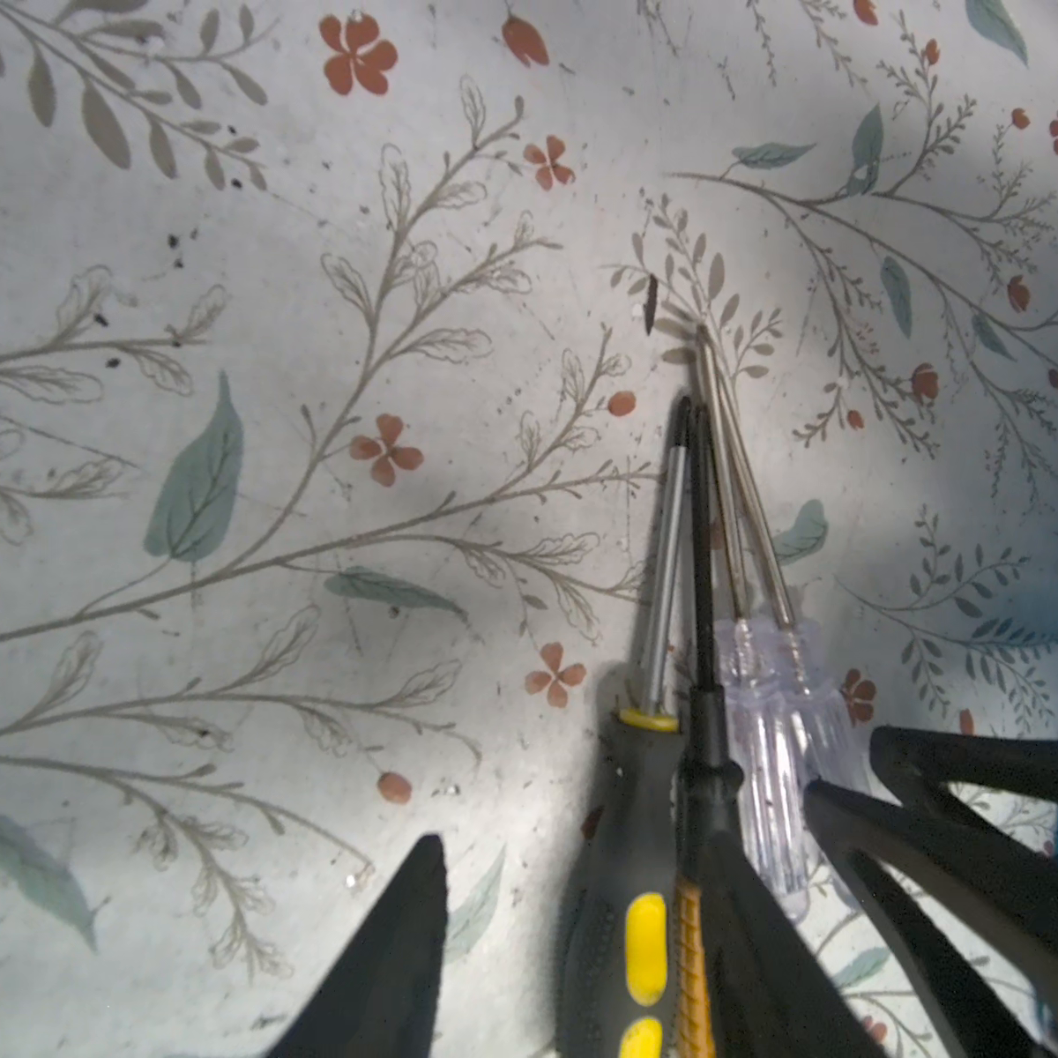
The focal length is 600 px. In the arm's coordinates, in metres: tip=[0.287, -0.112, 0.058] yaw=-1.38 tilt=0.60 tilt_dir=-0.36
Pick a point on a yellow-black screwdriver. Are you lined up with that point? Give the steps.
Yellow-black screwdriver: pixel (620, 982)
Where the gripper would land if lowered straight down: (496, 771)
Offset right in the picture ≈ 0.021 m
Offset up in the picture ≈ -0.037 m
Picture right, in the arm's axes = (cos(yaw), sin(yaw)) = (cos(-1.38), sin(-1.38)) = (0.190, -0.982)
Picture up, in the arm's axes = (-sin(yaw), cos(yaw)) = (0.982, 0.190)
Move = offset right × picture right + offset up × picture up = 0.021 × (0.190, -0.982) + (-0.037) × (0.982, 0.190) = (-0.032, -0.028) m
Target = tip + move = (0.287, -0.112) + (-0.032, -0.028) = (0.255, -0.140) m
Length of the move = √((-0.032)² + (-0.028)²) = 0.043 m
Lined up (within 0.02 m)? 0.043 ≥ 0.02, so no
